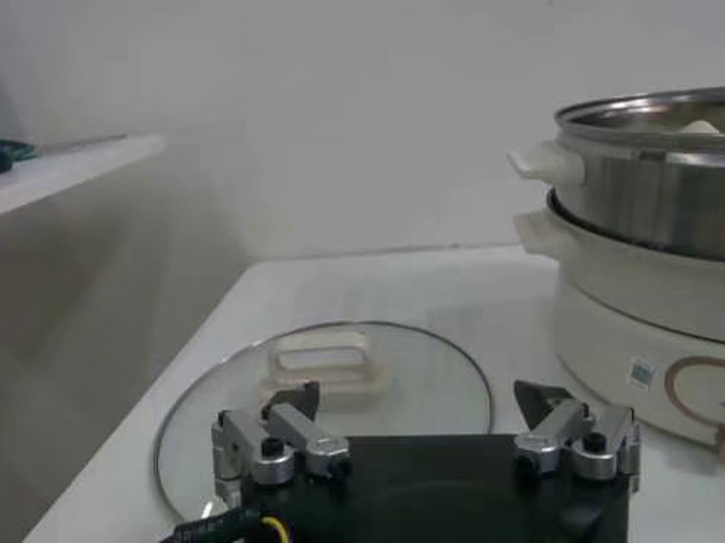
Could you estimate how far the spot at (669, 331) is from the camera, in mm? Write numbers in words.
Three hundred twelve millimetres
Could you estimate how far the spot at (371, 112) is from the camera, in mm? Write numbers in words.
Six hundred eighty-two millimetres
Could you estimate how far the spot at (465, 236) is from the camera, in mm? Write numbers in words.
Seven hundred thirty-seven millimetres
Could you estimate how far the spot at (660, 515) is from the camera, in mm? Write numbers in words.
Two hundred eighty-two millimetres
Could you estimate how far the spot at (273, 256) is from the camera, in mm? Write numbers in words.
Seven hundred seventy-eight millimetres
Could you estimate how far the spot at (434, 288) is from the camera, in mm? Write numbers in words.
Six hundred twenty-one millimetres
